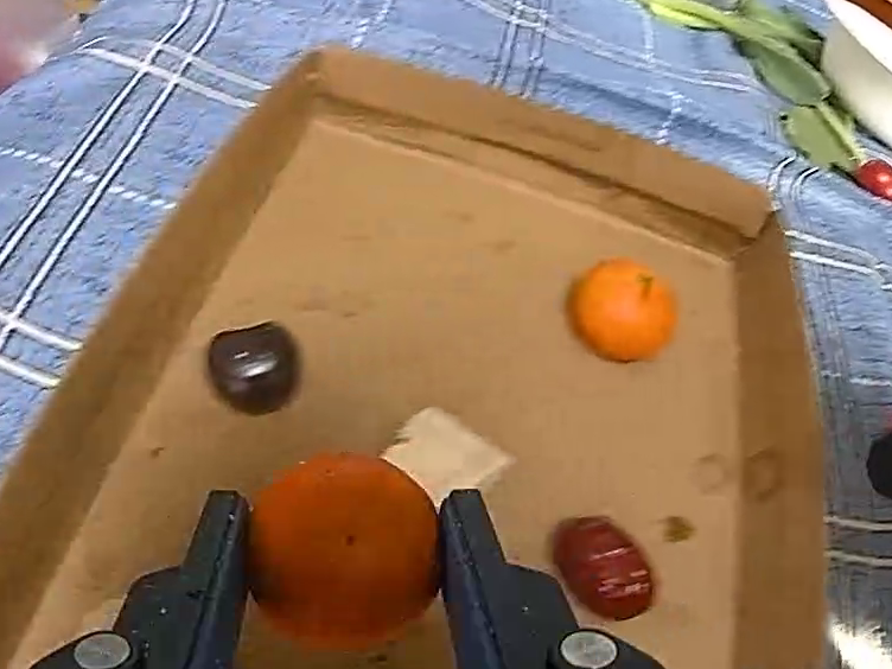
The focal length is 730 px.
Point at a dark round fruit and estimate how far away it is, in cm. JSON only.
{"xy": [252, 367], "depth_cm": 20.1}
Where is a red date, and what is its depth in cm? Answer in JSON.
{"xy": [605, 566], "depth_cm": 17.7}
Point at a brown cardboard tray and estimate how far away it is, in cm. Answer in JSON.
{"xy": [457, 115], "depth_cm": 28.4}
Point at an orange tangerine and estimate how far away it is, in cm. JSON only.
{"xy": [344, 548], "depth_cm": 10.7}
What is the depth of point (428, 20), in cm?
36.8
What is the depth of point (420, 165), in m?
0.30
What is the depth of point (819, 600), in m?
0.16
